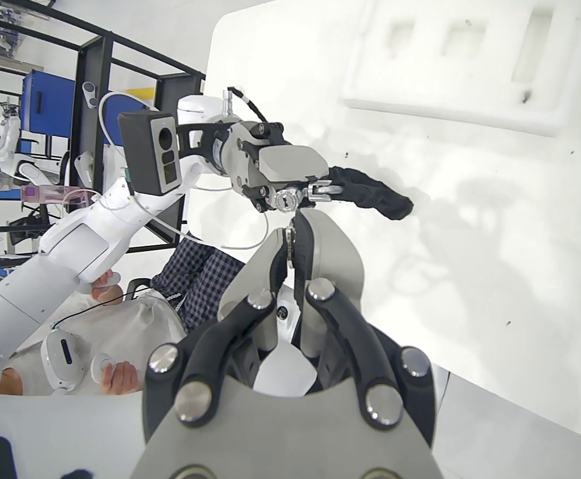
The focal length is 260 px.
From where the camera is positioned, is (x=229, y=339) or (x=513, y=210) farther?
(x=513, y=210)

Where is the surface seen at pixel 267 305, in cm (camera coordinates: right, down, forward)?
(-0.7, 2.1, 8.2)

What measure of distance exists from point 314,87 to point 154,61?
2.126 m

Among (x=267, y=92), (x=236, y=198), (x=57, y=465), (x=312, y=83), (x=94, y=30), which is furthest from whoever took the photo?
(x=94, y=30)

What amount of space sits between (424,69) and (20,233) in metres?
4.121

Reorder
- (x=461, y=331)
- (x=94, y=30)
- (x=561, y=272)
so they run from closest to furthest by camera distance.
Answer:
(x=561, y=272), (x=461, y=331), (x=94, y=30)

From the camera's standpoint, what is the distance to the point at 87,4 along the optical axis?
2857 mm

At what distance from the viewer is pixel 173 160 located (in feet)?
0.750

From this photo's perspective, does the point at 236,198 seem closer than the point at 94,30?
Yes

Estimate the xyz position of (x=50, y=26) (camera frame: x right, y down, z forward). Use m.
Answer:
(-4.153, -3.648, 3.858)

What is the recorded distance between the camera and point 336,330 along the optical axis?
0.246 ft

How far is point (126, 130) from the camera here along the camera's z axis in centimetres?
20.0

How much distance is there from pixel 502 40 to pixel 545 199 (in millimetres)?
210

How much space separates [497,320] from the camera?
337 mm

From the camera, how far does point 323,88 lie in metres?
0.466

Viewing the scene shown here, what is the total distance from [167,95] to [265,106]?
0.917 meters

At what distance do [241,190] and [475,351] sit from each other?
0.400 meters

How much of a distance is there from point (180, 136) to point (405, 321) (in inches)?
16.58

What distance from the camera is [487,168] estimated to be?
1.073 ft

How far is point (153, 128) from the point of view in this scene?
19.7 centimetres

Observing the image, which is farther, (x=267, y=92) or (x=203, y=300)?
(x=203, y=300)

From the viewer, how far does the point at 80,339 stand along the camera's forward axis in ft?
2.345

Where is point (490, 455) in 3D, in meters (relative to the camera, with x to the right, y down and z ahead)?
(0.742, 0.808, 0.863)
